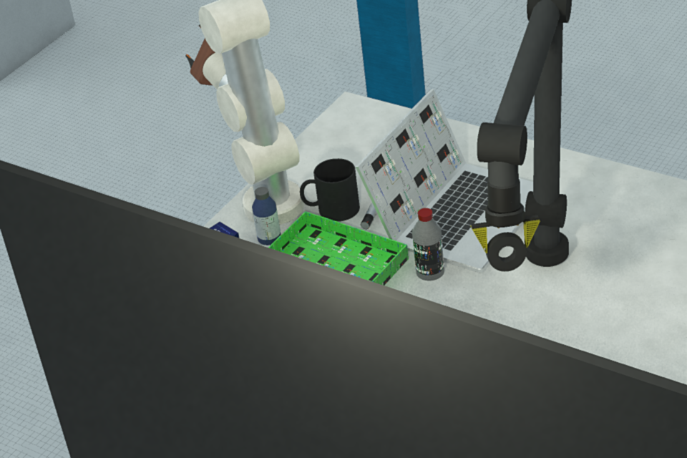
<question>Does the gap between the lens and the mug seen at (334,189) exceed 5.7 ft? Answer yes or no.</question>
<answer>yes</answer>
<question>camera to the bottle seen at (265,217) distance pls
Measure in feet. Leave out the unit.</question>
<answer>10.7</answer>
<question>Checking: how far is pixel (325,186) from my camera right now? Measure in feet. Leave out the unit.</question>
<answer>10.8</answer>
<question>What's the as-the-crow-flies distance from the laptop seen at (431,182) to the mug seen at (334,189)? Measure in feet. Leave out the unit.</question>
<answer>0.7</answer>
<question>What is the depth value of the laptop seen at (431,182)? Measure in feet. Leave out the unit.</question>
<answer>11.0</answer>
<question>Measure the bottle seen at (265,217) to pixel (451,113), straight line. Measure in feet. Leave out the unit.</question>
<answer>6.0</answer>
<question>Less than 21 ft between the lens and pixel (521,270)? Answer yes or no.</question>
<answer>yes</answer>
